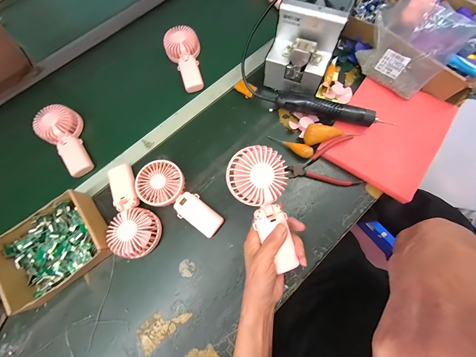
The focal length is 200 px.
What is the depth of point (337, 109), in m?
0.415
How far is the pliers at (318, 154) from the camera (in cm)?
41.9
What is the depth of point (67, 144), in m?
0.430
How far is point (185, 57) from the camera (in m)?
0.501
